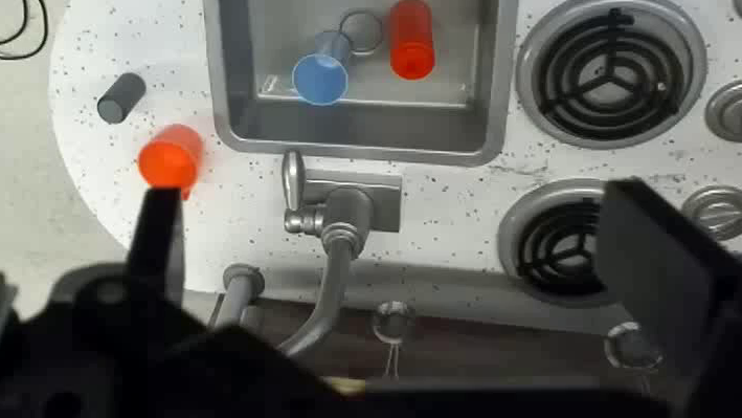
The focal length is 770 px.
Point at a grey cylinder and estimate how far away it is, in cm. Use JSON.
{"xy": [121, 96], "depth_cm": 67.9}
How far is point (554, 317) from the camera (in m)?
0.683
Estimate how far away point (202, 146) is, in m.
0.711
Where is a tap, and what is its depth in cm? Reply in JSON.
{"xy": [337, 251], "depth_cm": 62.9}
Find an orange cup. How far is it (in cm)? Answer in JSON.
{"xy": [170, 155], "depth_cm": 69.0}
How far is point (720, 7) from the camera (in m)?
0.533
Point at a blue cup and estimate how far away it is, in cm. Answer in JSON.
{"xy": [320, 74], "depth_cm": 62.3}
